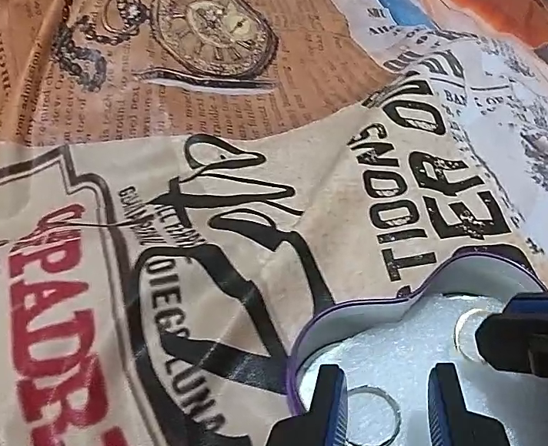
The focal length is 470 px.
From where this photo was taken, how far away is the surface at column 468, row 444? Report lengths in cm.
approx. 7.8 cm
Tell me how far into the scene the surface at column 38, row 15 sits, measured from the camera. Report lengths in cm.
approx. 35.1 cm
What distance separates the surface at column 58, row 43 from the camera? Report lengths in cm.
approx. 34.6 cm
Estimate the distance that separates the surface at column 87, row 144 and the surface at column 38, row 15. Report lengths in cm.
approx. 14.0 cm
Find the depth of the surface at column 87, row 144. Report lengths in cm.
approx. 34.1 cm
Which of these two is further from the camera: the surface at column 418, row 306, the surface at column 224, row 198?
the surface at column 224, row 198
